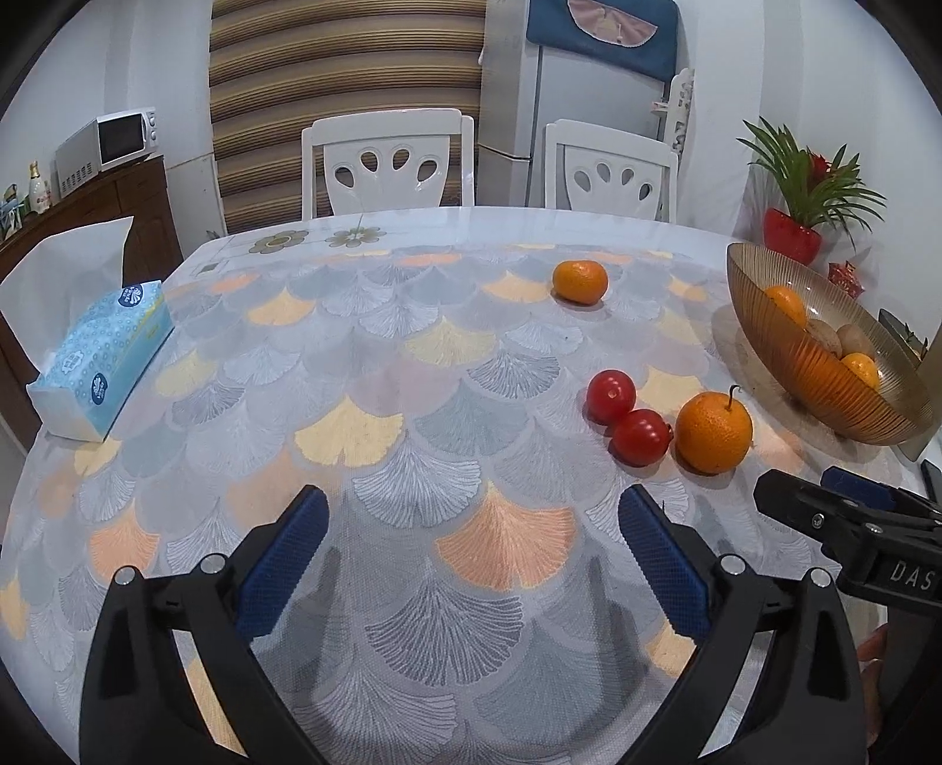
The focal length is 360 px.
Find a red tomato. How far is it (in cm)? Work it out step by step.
Pixel: (610, 396)
Opposite edges: (611, 369), (611, 424)
Size in the image = 424 − 369 = 55 px
Real size ≈ 2.8 cm
Depth = focal length × real size ÷ size in the image = 360 × 2.8 ÷ 55 = 18.3 cm
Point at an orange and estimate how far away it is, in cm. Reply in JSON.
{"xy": [714, 426], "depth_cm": 15.0}
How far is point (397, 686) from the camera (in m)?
0.092
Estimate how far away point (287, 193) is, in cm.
139.2
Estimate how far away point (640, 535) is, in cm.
9.0
